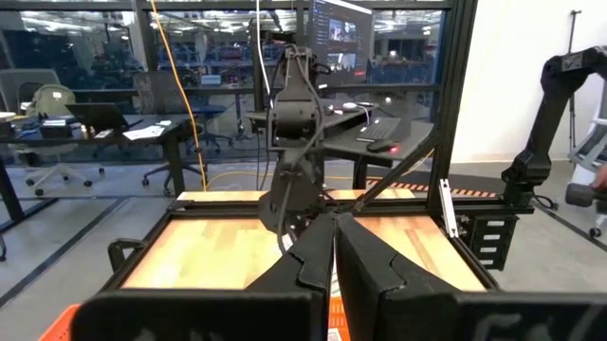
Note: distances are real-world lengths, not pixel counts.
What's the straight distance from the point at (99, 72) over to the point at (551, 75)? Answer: About 4.15 m
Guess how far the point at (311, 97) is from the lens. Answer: About 0.45 m
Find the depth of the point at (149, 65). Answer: About 3.31 m
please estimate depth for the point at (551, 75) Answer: About 0.68 m
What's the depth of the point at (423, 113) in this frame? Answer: About 3.68 m
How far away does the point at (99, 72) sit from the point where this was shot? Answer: About 3.48 m
